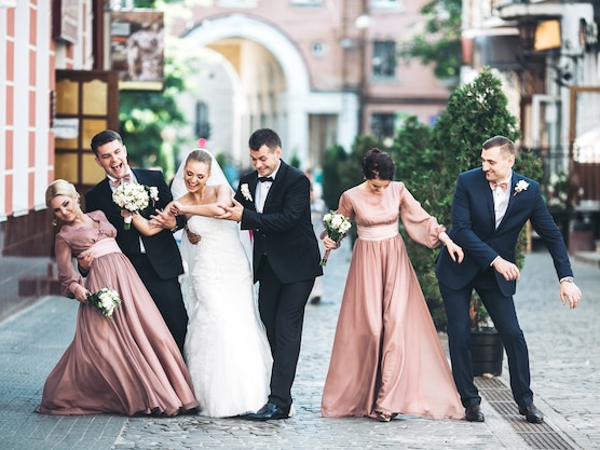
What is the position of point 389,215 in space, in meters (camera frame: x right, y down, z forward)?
(0.59, -0.06, 10.24)

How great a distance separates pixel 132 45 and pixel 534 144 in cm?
1176

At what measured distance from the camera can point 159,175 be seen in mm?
10605

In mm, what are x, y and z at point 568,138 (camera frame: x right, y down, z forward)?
(5213, -1678, 30100)

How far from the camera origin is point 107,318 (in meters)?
10.1

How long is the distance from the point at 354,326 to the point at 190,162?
1.54 metres

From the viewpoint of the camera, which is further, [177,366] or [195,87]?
[195,87]

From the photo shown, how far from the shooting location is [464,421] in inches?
396

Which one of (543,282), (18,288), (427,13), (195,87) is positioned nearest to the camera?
(18,288)

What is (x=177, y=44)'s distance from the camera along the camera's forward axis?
3377cm

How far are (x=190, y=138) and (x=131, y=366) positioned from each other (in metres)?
28.9

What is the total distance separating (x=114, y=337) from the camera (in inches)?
396

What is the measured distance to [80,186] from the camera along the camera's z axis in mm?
20910

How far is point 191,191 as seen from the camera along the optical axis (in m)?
10.2

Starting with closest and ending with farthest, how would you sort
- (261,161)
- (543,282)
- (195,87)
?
(261,161), (543,282), (195,87)

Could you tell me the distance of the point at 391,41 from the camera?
6364cm

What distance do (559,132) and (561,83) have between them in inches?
139

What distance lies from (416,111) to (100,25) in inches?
1575

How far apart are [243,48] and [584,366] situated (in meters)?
61.1

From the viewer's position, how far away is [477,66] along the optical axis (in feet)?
137

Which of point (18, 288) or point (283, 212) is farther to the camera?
point (18, 288)

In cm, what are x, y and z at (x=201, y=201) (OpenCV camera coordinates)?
(-65, -16, 1022)

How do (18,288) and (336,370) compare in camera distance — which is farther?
(18,288)
